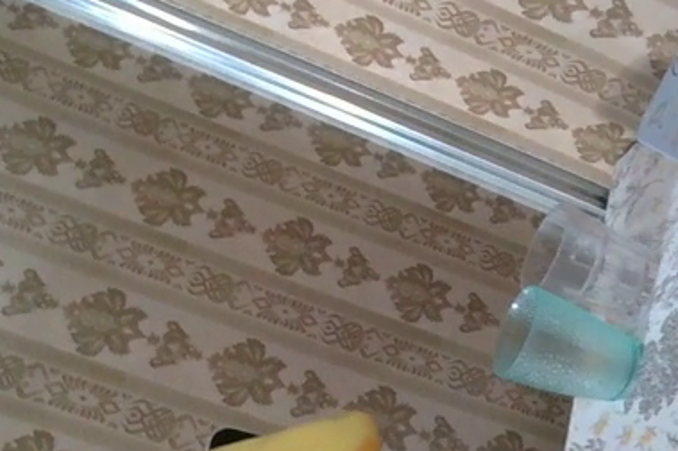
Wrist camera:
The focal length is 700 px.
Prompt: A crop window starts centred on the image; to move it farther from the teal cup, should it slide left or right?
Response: left

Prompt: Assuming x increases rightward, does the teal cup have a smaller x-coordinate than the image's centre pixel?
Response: no

